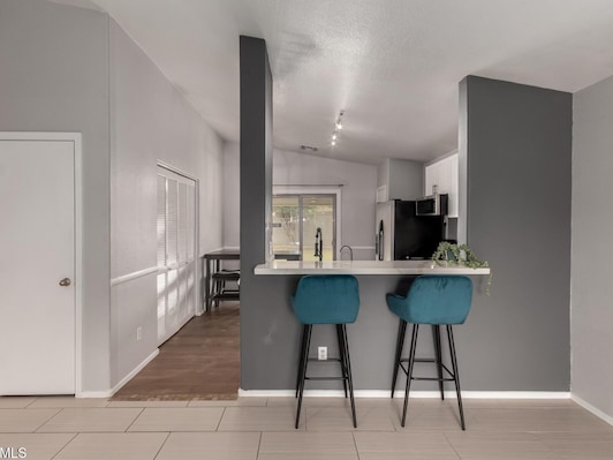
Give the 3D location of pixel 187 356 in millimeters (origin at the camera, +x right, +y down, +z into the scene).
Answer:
(-1169, 1243, 4145)

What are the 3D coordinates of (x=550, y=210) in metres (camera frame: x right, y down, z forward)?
(1.84, -0.15, 3.14)

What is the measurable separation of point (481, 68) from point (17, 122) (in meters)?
3.41

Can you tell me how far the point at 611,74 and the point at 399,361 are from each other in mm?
2418

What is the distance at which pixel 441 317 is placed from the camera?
274cm

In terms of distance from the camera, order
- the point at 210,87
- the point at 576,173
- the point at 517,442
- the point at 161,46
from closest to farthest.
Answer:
the point at 517,442, the point at 576,173, the point at 161,46, the point at 210,87

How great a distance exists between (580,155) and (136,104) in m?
3.58

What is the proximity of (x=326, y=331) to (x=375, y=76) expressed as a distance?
81.2 inches

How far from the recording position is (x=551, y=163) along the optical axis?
3136 millimetres

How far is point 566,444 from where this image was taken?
8.27ft

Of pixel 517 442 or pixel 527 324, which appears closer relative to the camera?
pixel 517 442

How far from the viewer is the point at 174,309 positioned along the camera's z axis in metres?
5.02

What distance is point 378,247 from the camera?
695 centimetres

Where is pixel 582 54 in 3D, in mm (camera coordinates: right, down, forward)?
(1673, -1062, 2514)

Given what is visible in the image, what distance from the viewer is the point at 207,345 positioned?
4534 mm

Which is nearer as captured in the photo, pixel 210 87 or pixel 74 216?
pixel 74 216

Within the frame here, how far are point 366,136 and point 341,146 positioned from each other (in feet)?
3.42

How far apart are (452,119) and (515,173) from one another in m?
1.33

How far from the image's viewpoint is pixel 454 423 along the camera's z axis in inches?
109

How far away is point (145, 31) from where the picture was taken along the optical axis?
11.1ft

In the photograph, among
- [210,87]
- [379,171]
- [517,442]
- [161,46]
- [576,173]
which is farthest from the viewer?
[379,171]

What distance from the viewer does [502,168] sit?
3134 millimetres

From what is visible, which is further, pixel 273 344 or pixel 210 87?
pixel 210 87
